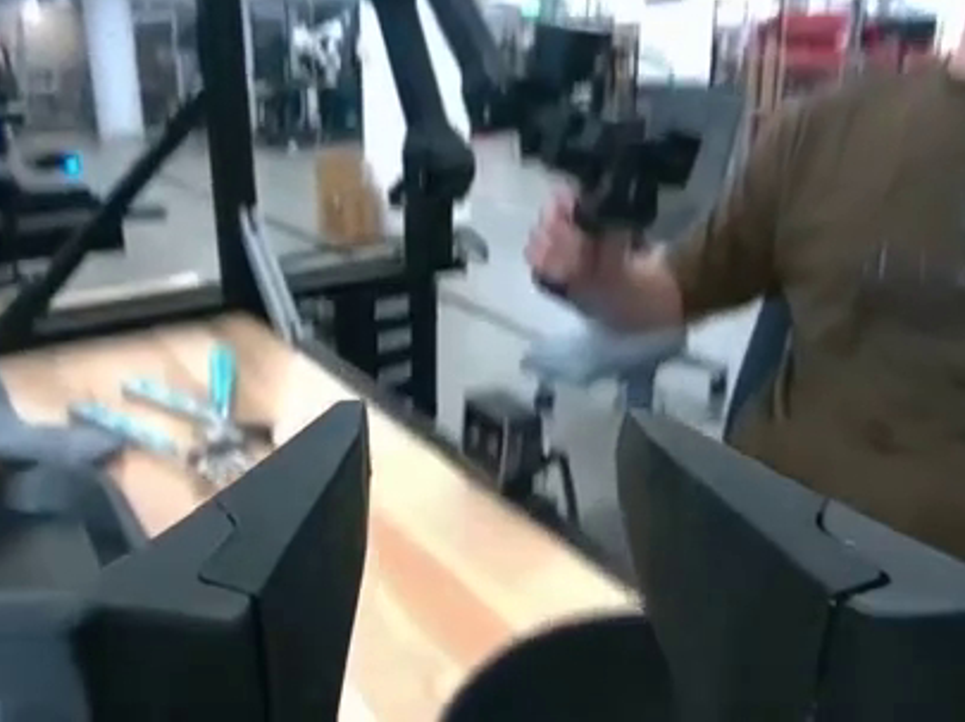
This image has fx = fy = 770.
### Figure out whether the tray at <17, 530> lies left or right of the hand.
left

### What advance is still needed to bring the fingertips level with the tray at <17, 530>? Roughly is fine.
26cm

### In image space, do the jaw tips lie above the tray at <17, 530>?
yes

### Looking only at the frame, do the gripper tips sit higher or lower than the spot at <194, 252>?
lower

